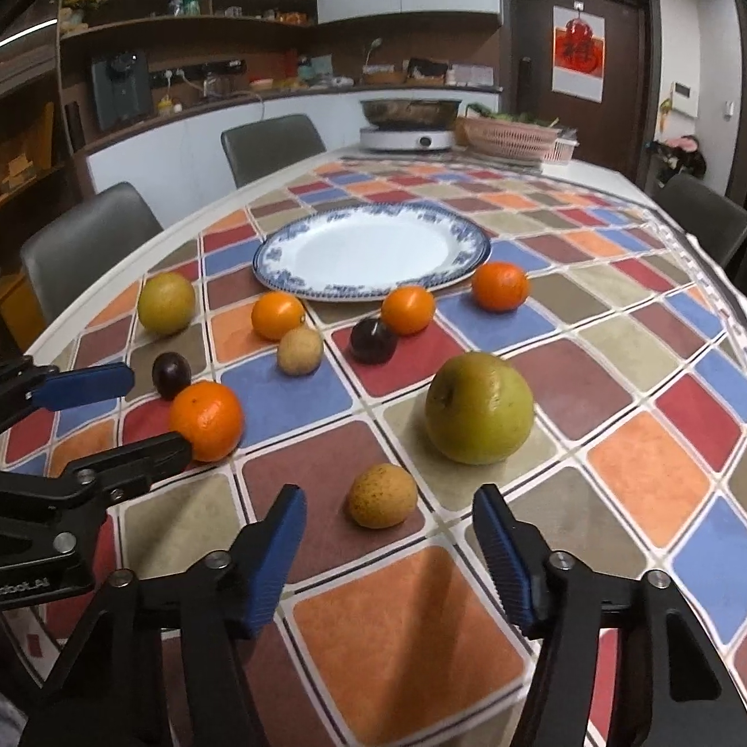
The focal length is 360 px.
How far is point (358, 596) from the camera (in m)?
0.123
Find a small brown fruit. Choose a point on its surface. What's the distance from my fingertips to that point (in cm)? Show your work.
Where the fingertips would meet: pixel (392, 493), depth: about 12.9 cm
Small brown fruit: pixel (382, 495), depth: about 13.0 cm
Forward = object depth - fingertip depth = 13.0 - 12.9 = 0.1 cm
Right of the fingertips: about -0.4 cm
Down from the fingertips: about 0.1 cm
Distance = sqrt(forward^2 + right^2 + down^2) = sqrt(0.1^2 + (-0.4)^2 + 0.1^2) = 0.4 cm
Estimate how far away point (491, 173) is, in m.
0.571
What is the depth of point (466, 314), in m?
0.242
